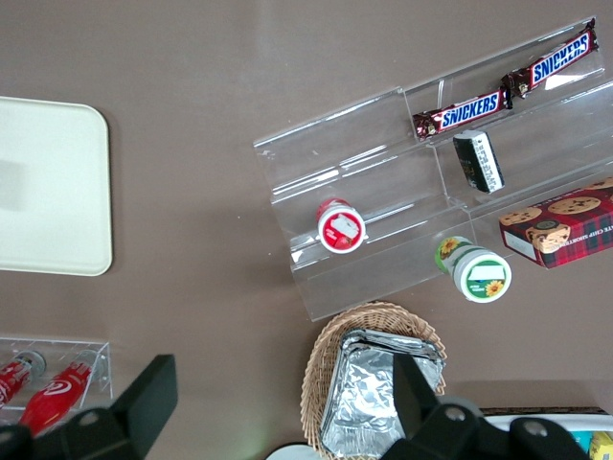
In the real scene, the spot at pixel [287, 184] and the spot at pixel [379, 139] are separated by 15.2 centimetres, point to point.
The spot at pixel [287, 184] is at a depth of 57.5 centimetres.
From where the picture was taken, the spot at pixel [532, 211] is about 43.9 centimetres away.
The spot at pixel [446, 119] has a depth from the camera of 49.7 centimetres.
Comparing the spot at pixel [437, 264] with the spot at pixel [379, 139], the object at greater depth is the spot at pixel [379, 139].
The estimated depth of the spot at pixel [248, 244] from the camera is 60.3 centimetres.
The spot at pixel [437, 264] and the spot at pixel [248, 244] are 28.9 centimetres apart.
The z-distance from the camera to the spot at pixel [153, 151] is 56.4 centimetres.
